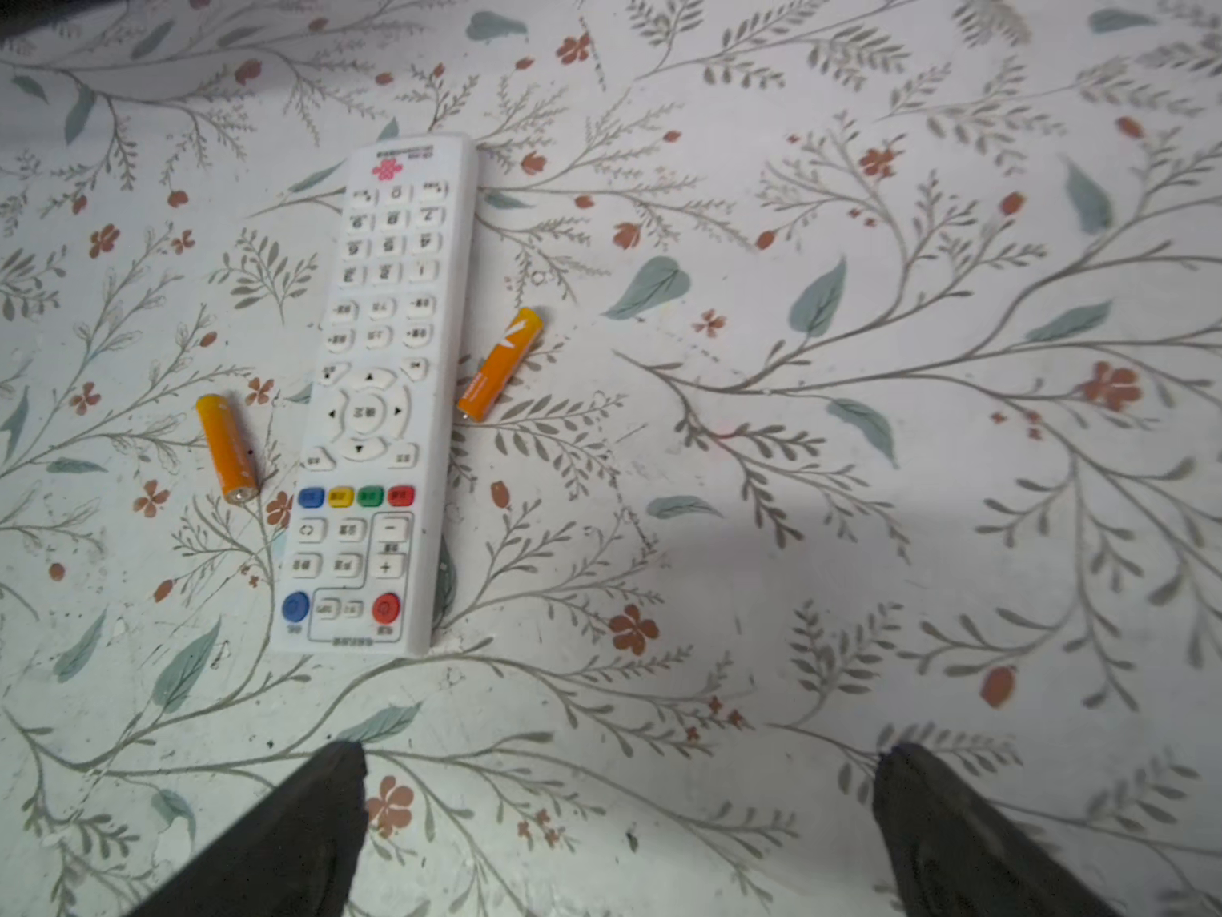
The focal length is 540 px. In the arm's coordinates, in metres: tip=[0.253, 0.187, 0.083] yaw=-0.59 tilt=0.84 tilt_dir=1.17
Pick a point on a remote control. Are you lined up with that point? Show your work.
Remote control: at (367, 512)
Going straight down, the gripper lands at: (668, 734)
Error right in the picture ≈ -0.095 m
Error up in the picture ≈ 0.063 m
Picture right, in the arm's axes = (cos(yaw), sin(yaw)) = (cos(-0.59), sin(-0.59)) = (0.831, -0.556)
Picture up, in the arm's axes = (-sin(yaw), cos(yaw)) = (0.556, 0.831)
Move = error right × picture right + error up × picture up = -0.095 × (0.831, -0.556) + 0.063 × (0.556, 0.831) = (-0.044, 0.105) m
Target = tip + move = (0.253, 0.187) + (-0.044, 0.105) = (0.209, 0.292) m
Distance to move = √((-0.044)² + 0.105²) = 0.114 m
Lined up (within 0.02 m)? 0.114 ≥ 0.02, so no
